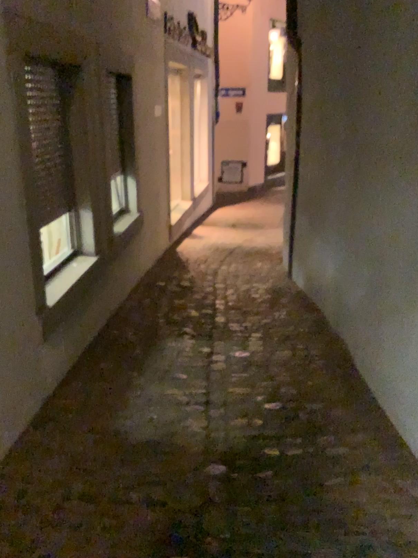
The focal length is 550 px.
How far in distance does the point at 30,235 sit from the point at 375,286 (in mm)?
1755

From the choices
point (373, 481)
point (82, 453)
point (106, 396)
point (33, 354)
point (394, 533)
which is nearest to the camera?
point (394, 533)

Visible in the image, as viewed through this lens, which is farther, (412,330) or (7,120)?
(412,330)

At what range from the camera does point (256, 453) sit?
7.65ft

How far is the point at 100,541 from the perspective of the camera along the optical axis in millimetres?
1832

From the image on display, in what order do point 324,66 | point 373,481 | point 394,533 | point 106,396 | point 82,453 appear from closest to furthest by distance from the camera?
point 394,533
point 373,481
point 82,453
point 106,396
point 324,66

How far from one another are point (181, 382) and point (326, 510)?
1194mm

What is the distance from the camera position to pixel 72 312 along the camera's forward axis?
3.10 m

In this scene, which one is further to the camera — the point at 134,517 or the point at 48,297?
the point at 48,297

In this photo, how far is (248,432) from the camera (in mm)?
2498

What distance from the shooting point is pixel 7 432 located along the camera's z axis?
226 centimetres

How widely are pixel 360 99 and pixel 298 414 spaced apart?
5.86ft

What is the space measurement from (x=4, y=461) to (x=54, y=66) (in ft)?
6.57

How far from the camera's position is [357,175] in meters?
3.25

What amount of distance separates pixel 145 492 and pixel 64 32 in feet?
7.48

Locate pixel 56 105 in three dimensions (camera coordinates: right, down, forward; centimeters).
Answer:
(-84, -96, 302)

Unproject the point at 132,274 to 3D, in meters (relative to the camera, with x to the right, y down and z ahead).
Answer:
(-0.66, -0.04, 4.74)

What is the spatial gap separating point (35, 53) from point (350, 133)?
6.16ft

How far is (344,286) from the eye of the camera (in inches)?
139

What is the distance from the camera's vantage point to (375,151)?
9.55 ft

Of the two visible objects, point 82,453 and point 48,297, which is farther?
point 48,297

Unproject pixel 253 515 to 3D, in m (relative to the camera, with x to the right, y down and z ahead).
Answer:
(0.16, 0.83, 1.96)

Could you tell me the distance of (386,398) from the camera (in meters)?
2.66
